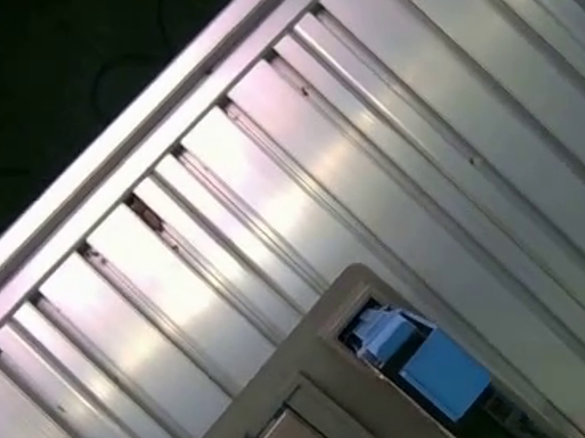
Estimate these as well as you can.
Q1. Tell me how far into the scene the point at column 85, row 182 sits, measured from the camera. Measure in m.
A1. Estimated at 0.382 meters.

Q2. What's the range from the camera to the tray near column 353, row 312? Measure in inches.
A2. It's about 12.9 inches away.

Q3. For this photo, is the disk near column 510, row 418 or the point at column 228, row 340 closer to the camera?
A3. Going with the disk near column 510, row 418.

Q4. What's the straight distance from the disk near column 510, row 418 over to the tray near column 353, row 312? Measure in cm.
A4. That's roughly 12.8 centimeters.

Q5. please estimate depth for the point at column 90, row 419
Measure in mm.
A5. Approximately 368 millimeters.

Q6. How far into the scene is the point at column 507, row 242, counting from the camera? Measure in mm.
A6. Estimated at 373 millimeters.

